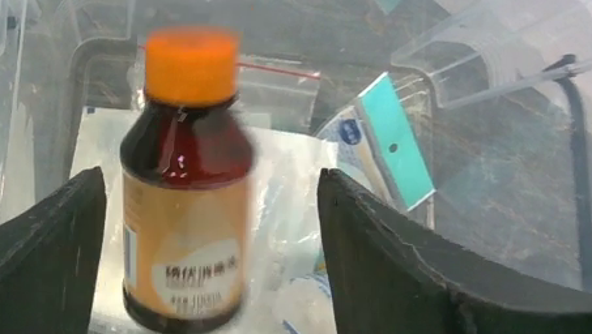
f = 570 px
> ok so point (408, 212) and point (292, 324), which one is further away from the camera in this shot
Looks like point (408, 212).
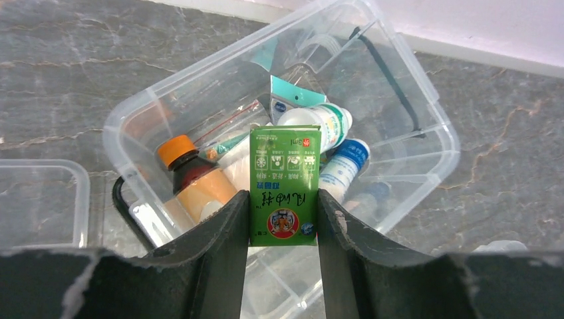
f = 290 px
> ok so point (549, 218) and point (346, 80), which one is further away from the camera in this shot
Looks like point (549, 218).
